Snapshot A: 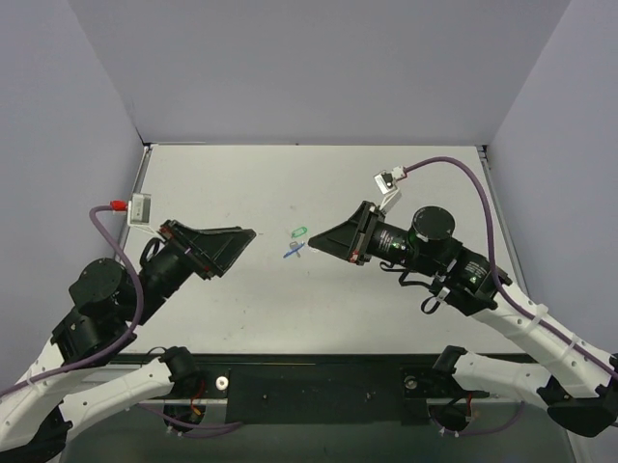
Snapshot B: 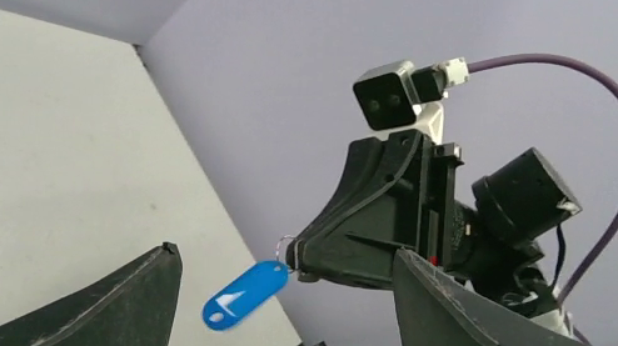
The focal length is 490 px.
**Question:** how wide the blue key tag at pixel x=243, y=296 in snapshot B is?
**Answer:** ~1.7 cm.

